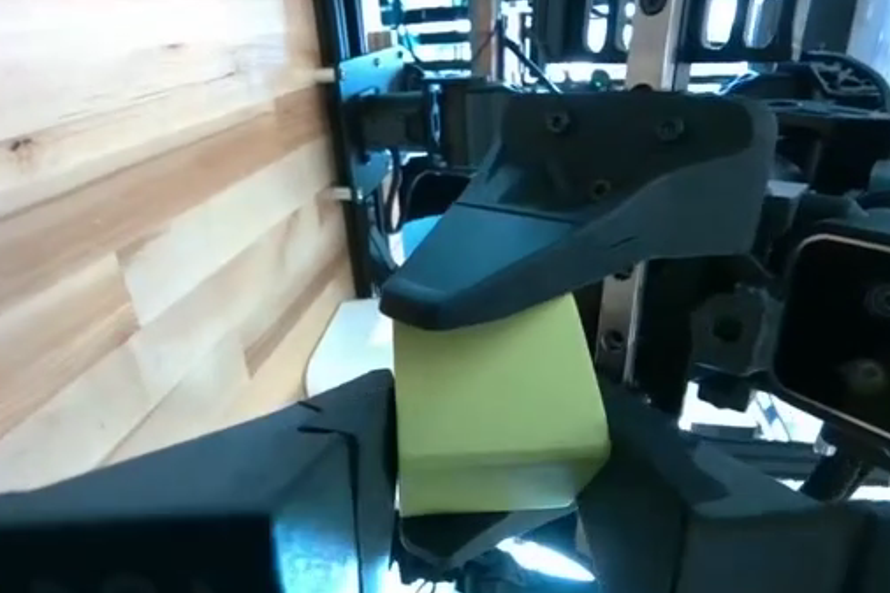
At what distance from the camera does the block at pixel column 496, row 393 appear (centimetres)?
8.9 centimetres from the camera.
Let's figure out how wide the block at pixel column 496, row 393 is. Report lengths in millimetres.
It's about 31 millimetres across.
